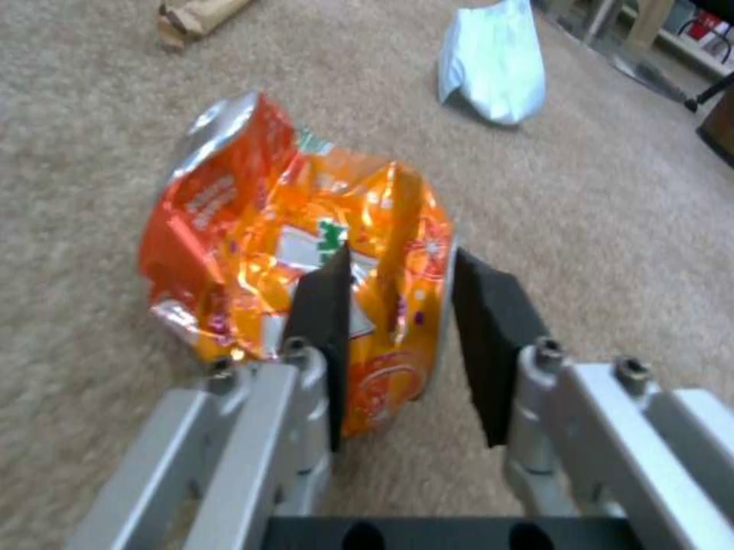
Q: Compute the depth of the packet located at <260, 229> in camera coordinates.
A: 0.15 m
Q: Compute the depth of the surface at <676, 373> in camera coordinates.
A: 0.26 m
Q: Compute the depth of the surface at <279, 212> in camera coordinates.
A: 0.15 m
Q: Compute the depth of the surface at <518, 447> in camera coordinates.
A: 0.09 m
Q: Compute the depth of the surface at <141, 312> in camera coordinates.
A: 0.16 m
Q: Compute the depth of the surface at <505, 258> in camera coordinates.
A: 0.27 m
